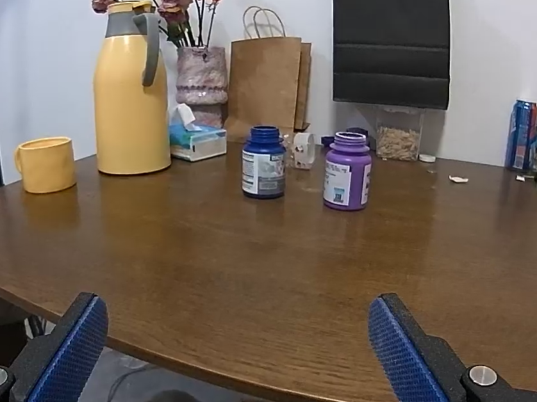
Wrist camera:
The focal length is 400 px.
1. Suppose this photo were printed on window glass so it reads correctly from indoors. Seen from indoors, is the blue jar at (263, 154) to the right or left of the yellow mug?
right
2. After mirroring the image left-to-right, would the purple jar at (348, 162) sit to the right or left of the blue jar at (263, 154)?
left
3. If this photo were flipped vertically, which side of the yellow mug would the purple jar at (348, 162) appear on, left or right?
right
